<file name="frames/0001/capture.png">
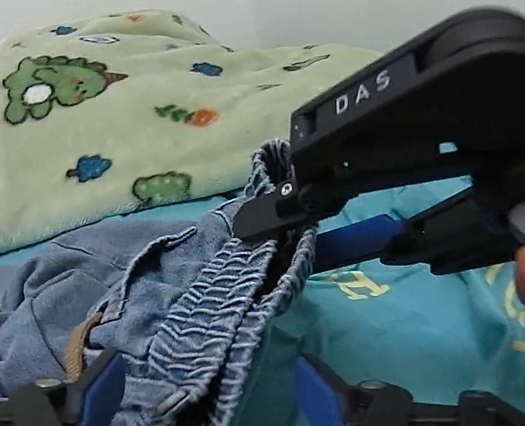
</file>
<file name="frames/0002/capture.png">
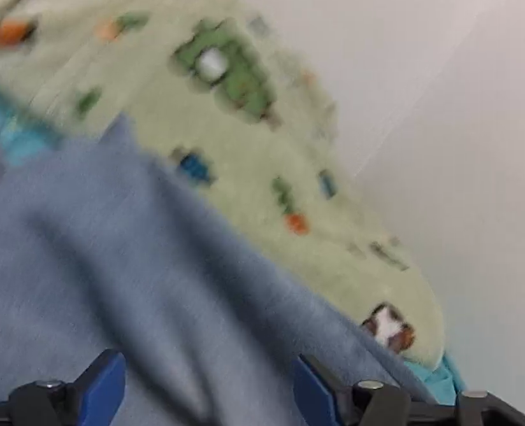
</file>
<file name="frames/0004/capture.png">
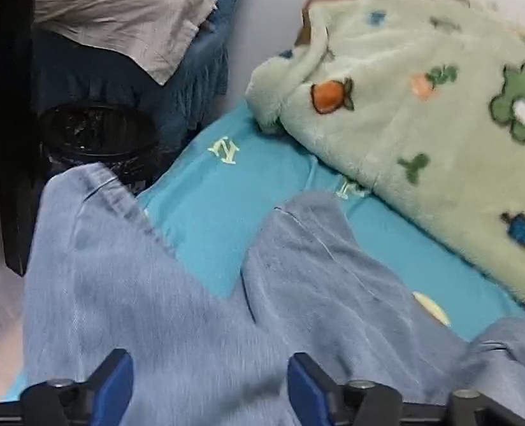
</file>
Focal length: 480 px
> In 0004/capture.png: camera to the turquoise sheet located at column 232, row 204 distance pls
48.4 cm, roughly.
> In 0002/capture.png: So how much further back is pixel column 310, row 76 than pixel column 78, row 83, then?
Close to 55.6 cm.
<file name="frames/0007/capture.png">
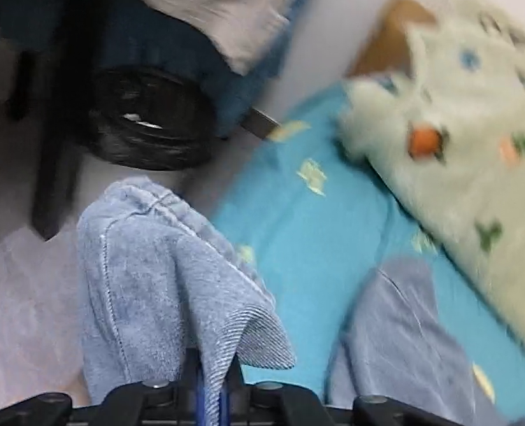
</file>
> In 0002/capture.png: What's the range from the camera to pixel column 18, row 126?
Depth: 48.7 cm.
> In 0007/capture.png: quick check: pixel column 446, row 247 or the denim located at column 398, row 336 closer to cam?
That's the denim located at column 398, row 336.
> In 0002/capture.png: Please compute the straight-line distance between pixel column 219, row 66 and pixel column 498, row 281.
I'd say 64.7 cm.
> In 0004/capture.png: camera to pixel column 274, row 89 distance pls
57.2 cm from the camera.
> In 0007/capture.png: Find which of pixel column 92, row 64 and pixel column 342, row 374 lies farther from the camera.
That would be pixel column 92, row 64.
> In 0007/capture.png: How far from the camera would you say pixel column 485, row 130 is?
56.3 cm from the camera.
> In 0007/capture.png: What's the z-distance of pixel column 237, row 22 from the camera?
Estimated at 66.1 cm.
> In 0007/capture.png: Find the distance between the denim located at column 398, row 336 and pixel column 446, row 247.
Roughly 20.8 cm in a straight line.
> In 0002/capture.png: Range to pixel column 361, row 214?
I'd say 84.8 cm.
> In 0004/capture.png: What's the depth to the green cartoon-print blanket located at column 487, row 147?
That's 54.3 cm.
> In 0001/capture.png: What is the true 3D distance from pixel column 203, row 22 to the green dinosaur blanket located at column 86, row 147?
I get 77.8 cm.
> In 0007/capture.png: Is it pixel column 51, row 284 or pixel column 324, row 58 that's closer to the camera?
Pixel column 51, row 284 is closest.
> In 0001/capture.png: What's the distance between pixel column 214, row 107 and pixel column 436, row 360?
My estimate is 45.9 cm.
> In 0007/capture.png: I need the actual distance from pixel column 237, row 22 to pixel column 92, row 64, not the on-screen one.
Just about 22.2 cm.
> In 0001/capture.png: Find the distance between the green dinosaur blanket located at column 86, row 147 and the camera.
That's 57.9 cm.
